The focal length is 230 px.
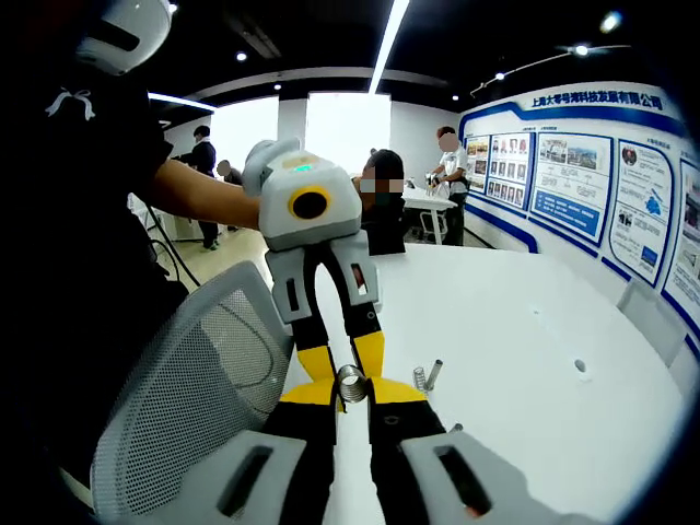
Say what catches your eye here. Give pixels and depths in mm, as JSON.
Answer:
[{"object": "pin", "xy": [434, 373], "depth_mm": 289}]

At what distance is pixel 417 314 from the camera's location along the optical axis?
47.9cm

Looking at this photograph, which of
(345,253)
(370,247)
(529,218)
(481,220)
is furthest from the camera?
(481,220)

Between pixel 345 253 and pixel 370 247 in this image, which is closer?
pixel 345 253

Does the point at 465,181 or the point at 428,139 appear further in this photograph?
the point at 428,139

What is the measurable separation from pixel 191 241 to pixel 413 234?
11.460 ft

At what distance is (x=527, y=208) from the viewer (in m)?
2.243

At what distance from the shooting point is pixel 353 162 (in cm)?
423.8

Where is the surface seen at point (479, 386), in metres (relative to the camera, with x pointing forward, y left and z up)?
(0.299, -0.203, -0.187)

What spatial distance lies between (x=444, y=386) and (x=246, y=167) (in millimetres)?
374

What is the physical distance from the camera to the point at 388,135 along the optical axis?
3997 mm

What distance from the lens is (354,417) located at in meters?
0.263

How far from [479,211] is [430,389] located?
3.958 m

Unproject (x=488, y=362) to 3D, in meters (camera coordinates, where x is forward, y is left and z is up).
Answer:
(0.344, -0.243, -0.166)

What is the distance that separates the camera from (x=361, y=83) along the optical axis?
3.480 metres

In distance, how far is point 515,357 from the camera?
34.5 cm

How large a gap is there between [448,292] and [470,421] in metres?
0.368

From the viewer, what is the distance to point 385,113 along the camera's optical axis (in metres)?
3.801
